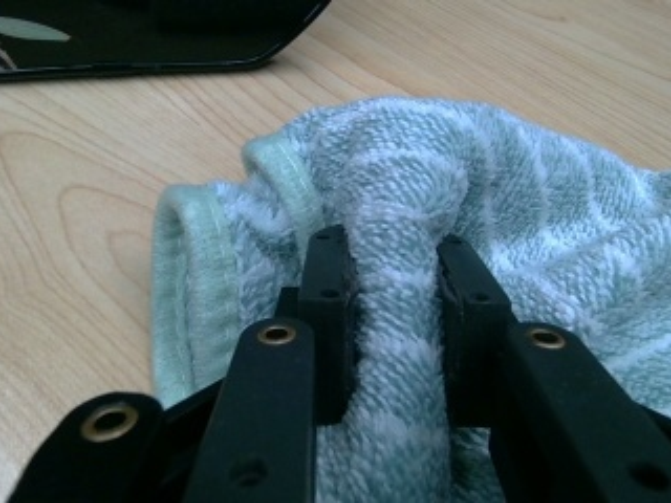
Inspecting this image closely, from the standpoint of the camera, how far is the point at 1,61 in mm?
142

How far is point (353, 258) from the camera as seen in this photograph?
8.4 cm

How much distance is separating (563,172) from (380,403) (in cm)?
6.9

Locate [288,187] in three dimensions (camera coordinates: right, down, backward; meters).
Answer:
(-0.009, -0.013, -0.092)

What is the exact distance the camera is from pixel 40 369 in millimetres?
102

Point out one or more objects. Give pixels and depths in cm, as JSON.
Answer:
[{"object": "towel", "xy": [575, 242], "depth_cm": 10.7}]

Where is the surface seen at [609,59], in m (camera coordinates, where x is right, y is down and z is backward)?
(0.127, -0.089, -0.207)

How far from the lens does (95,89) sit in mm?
153

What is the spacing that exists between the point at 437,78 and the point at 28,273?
0.504ft

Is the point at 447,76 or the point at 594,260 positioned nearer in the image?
the point at 594,260

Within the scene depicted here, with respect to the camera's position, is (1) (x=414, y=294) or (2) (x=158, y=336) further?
(2) (x=158, y=336)

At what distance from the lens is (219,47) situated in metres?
0.162

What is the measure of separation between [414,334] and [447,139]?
0.128 ft

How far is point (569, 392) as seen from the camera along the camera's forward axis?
0.054 metres

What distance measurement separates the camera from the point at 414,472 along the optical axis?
0.228 feet

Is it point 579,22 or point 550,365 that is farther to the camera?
point 579,22

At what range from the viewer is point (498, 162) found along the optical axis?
0.315 feet
